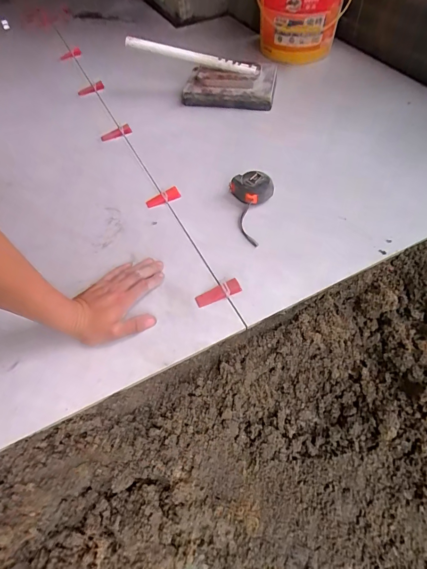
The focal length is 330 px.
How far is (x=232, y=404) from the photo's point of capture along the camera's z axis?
50.6 cm

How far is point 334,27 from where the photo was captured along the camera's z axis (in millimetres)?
960

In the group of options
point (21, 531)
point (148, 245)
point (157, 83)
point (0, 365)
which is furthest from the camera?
point (157, 83)

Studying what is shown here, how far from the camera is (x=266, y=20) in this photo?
2.854 ft

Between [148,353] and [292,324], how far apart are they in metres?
0.24

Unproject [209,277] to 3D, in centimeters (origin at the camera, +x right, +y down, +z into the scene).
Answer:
(-0.7, -1.1, 55.8)

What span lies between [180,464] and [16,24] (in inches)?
63.34

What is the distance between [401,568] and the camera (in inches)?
16.70

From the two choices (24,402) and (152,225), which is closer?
(24,402)

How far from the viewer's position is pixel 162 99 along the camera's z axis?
945mm

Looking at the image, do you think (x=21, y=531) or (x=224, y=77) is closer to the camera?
(x=21, y=531)

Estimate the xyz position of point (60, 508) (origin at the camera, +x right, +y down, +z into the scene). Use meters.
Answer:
(-0.209, 0.306, 0.457)

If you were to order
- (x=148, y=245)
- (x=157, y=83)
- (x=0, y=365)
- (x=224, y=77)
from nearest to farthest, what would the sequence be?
(x=0, y=365), (x=148, y=245), (x=224, y=77), (x=157, y=83)

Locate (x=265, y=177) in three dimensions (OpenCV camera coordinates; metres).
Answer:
(0.098, -0.201, 0.627)

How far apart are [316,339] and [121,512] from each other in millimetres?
378

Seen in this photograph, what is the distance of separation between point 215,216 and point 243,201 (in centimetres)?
6.4

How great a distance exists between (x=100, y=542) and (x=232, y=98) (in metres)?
0.91

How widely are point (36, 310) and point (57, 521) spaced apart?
0.954ft

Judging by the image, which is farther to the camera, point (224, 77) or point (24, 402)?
point (224, 77)

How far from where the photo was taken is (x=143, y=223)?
63.6cm

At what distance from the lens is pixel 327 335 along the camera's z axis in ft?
1.82

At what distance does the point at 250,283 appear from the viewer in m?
0.55

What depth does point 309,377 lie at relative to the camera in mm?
548
